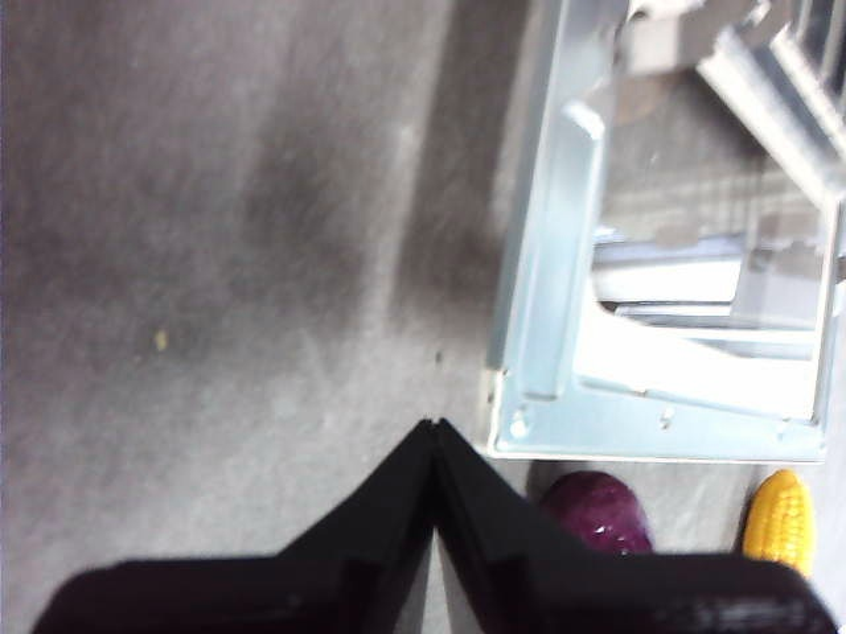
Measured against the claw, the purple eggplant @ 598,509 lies right.
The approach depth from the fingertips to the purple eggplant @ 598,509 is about 7 centimeters.
